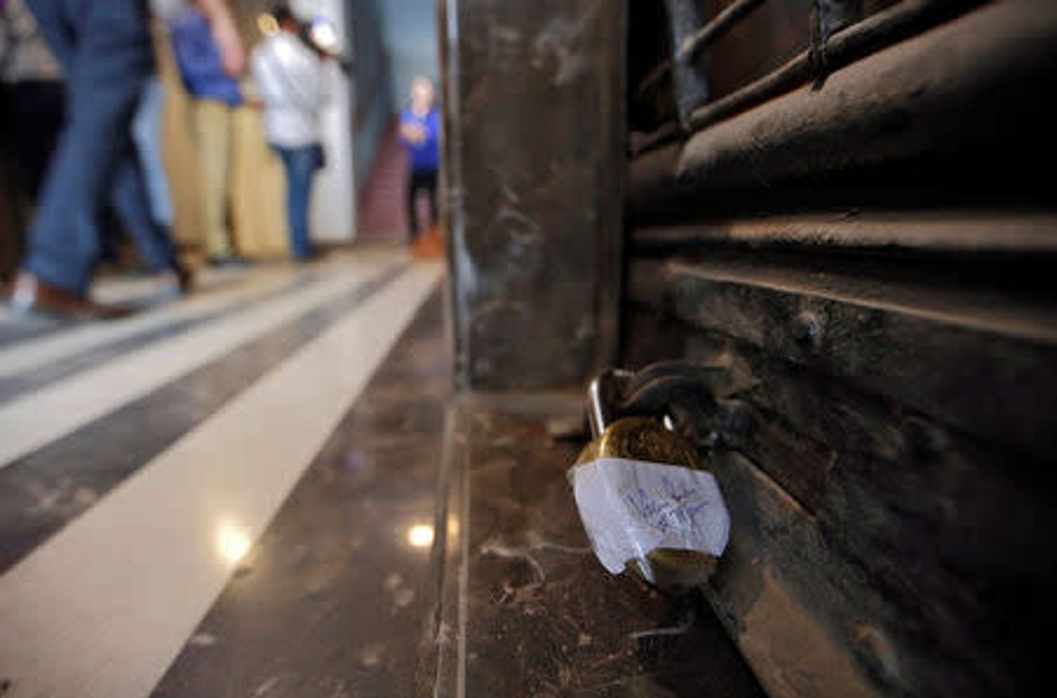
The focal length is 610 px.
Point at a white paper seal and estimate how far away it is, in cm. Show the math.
Pixel: (649, 508)
Edges: (576, 499), (729, 520)
Apparent size = √((729 - 576)² + (520 - 499)²) = 154 px
Real size ≈ 5.6 cm
Distance from the camera = focal length × real size / apparent size = 610 × 5.6 / 154 = 22.2 cm
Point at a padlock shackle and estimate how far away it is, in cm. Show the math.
Pixel: (604, 398)
Edges: (593, 435), (616, 370)
Apparent size = √((616 - 593)² + (435 - 370)²) = 69 px
Real size ≈ 3.0 cm
Distance from the camera = focal length × real size / apparent size = 610 × 3.0 / 69 = 26.5 cm
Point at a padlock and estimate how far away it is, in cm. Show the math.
Pixel: (651, 452)
Edges: (604, 374), (689, 588)
Apparent size = √((689 - 604)² + (588 - 374)²) = 230 px
Real size ≈ 8.9 cm
Distance from the camera = focal length × real size / apparent size = 610 × 8.9 / 230 = 23.6 cm
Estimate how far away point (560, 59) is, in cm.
32.2
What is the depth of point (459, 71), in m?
0.324
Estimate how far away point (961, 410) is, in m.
0.177
